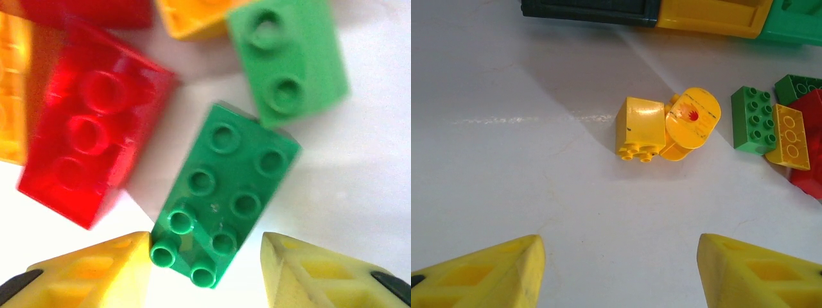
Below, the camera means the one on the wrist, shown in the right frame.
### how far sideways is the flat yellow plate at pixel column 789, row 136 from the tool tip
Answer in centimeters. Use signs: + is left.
-16.8

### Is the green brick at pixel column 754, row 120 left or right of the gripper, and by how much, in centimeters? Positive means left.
-13.0

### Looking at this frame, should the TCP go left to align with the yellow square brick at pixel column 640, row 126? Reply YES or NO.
NO.

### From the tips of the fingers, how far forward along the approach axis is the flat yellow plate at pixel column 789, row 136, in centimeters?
16.1

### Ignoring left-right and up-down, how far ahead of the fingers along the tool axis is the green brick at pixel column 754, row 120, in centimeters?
16.2

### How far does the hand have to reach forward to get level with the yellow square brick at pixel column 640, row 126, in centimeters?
11.1

